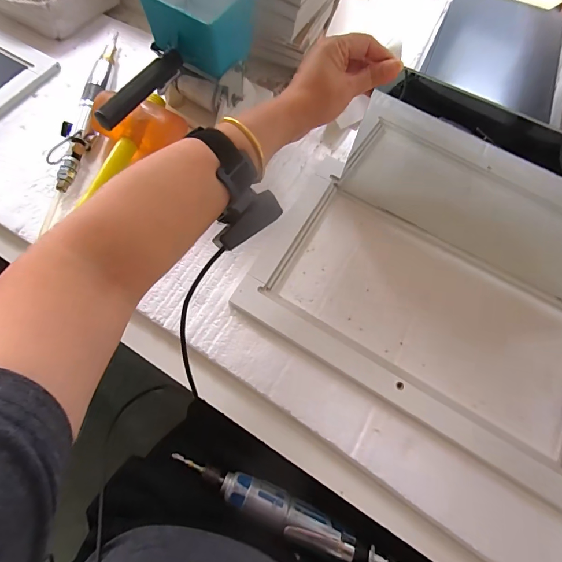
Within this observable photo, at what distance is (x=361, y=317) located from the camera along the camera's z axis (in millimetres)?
462

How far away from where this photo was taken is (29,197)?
1.535 feet

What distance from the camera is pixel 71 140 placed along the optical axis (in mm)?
477

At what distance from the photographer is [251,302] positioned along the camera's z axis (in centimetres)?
44.1

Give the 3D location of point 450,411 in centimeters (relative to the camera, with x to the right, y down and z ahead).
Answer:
(18.6, 14.2, 43.5)

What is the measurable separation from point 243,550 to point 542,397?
366 millimetres

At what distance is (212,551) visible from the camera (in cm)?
37.8

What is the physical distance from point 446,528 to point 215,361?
285 mm

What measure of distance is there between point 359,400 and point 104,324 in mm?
295

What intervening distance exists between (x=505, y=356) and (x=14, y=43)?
865 mm

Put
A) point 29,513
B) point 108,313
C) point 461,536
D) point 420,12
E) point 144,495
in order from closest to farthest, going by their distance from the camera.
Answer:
point 29,513, point 108,313, point 461,536, point 144,495, point 420,12

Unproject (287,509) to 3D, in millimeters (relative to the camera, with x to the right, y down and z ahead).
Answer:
(4, 247, 424)

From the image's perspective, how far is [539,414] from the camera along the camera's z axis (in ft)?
1.46

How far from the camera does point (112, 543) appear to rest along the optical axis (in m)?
0.40

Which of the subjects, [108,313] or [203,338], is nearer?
[108,313]

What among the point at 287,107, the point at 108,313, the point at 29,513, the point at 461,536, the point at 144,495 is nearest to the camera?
the point at 29,513

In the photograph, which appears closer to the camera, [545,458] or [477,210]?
[545,458]

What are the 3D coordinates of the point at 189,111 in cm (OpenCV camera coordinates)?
(-14.5, -26.6, 54.5)

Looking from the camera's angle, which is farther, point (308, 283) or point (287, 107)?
point (308, 283)

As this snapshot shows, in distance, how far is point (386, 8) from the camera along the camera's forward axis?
0.69m

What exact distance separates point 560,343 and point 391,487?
26.7cm

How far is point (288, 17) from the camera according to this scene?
0.47m

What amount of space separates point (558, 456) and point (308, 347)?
0.28 meters
